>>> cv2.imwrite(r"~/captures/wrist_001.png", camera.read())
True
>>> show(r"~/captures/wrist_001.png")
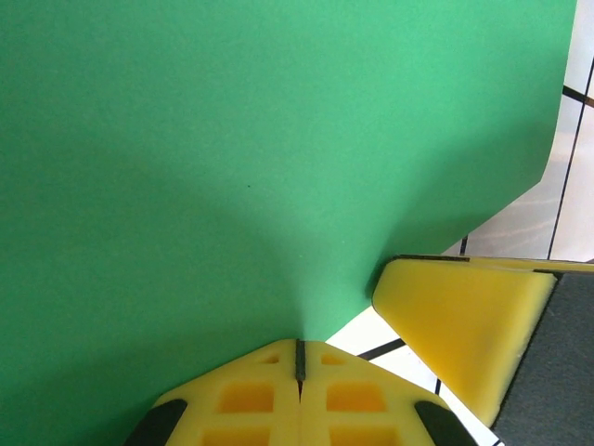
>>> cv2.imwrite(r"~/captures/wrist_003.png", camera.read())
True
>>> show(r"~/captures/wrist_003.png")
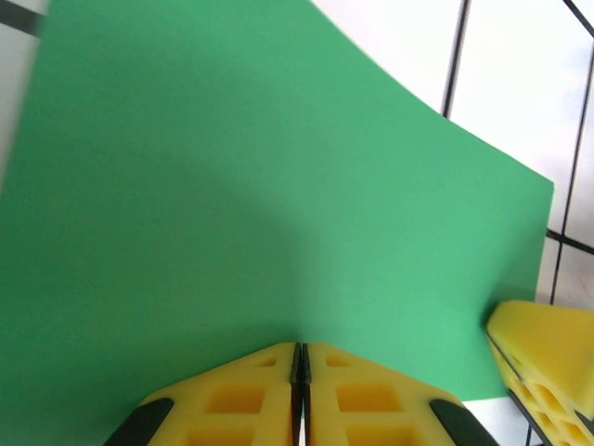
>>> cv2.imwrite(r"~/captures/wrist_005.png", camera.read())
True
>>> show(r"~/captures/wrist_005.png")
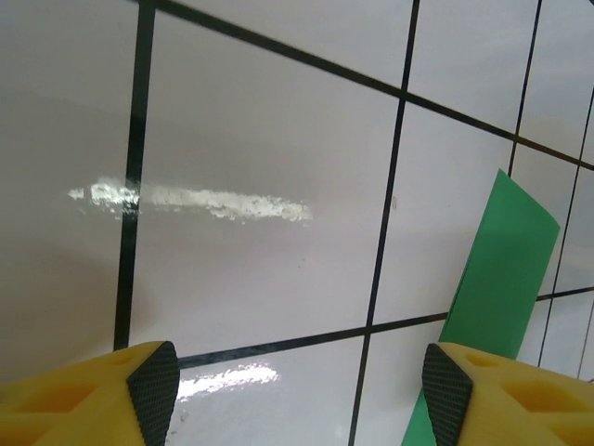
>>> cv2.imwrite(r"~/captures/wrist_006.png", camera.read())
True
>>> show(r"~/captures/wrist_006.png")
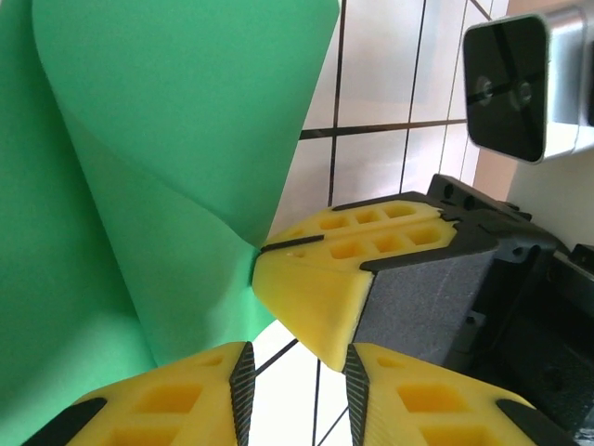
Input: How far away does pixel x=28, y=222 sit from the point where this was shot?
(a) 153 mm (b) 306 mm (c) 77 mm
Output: (c)
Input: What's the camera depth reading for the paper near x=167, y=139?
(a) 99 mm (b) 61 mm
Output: (a)
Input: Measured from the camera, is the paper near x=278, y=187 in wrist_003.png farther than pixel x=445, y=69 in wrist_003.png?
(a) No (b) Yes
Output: (a)
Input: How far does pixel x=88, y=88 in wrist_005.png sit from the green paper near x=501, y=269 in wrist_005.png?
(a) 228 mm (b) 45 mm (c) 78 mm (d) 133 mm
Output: (a)
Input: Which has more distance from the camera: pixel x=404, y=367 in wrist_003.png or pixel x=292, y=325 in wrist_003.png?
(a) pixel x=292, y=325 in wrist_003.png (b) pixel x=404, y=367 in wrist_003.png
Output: (b)
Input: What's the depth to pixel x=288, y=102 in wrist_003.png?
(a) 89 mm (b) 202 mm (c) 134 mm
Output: (a)
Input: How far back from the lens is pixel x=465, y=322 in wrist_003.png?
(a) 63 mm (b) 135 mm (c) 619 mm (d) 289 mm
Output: (b)
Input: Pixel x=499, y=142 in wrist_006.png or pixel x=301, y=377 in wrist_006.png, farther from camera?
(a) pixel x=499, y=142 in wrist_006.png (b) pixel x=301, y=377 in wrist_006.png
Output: (b)
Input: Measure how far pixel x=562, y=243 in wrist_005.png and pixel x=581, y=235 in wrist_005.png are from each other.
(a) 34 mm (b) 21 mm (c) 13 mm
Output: (a)
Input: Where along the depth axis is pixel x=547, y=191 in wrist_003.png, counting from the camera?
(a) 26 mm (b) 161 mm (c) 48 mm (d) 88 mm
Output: (b)
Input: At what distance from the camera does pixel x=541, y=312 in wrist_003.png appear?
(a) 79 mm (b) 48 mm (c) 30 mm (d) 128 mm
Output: (d)
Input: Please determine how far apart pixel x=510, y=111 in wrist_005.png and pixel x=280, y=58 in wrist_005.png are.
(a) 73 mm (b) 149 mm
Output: (b)
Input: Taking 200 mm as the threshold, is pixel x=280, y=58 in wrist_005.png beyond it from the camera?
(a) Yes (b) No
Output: (b)
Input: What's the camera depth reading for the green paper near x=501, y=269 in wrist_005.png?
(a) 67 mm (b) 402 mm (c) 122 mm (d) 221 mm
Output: (d)
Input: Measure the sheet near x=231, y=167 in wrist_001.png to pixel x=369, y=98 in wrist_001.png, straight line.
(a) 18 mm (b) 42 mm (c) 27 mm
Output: (b)
